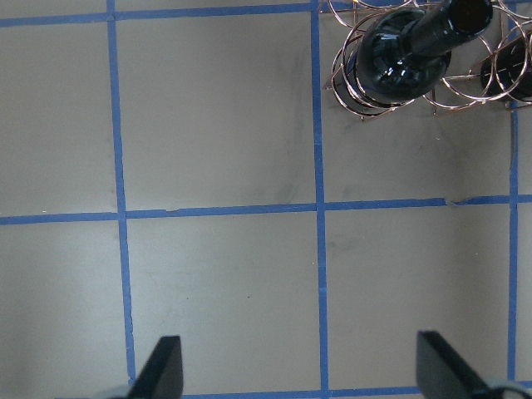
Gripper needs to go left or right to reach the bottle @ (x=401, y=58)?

Hmm, right.

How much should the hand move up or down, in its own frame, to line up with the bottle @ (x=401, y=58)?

Move 15.0cm up.

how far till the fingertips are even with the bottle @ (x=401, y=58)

About 13.6cm, forward only.

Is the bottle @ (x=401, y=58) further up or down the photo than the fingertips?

In the photo, the bottle @ (x=401, y=58) appears further up.

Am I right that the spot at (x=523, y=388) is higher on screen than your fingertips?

No.

